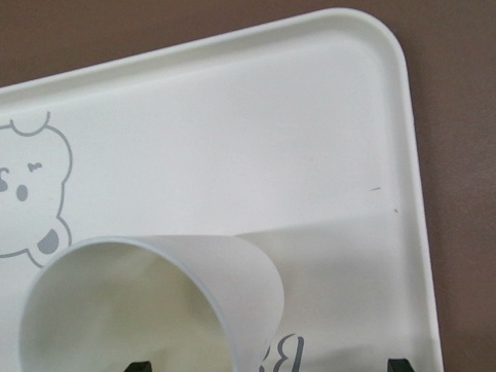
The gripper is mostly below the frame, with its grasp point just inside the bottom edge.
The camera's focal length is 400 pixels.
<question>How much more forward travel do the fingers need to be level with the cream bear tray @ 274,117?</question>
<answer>3.8 centimeters</answer>
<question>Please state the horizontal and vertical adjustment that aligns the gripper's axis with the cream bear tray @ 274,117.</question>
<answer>right: 0.1 centimeters, then up: 10.6 centimeters</answer>
